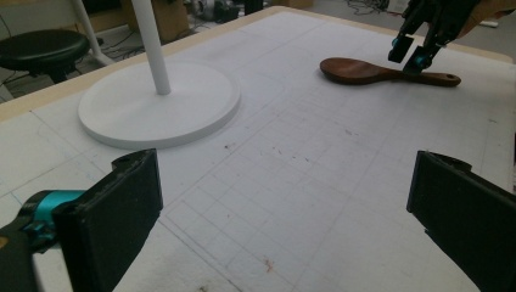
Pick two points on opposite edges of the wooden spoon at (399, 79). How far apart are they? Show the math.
True size ~ 19.5 cm
Opposite edges: (320, 67), (444, 86)
Size in pixels = sqrt((444 - 320)**2 + (86 - 67)**2) = 125 px
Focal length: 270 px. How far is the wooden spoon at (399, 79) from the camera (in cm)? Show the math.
Depth = focal length * true size / size in pixels = 270 * 19.5 / 125 = 42.1 cm
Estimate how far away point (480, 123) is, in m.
0.34
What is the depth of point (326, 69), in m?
0.41
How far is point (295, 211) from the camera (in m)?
0.23
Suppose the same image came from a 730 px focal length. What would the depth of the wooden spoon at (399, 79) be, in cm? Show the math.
Depth = focal length * true size / size in pixels = 730 * 19.5 / 125 = 113.9 cm
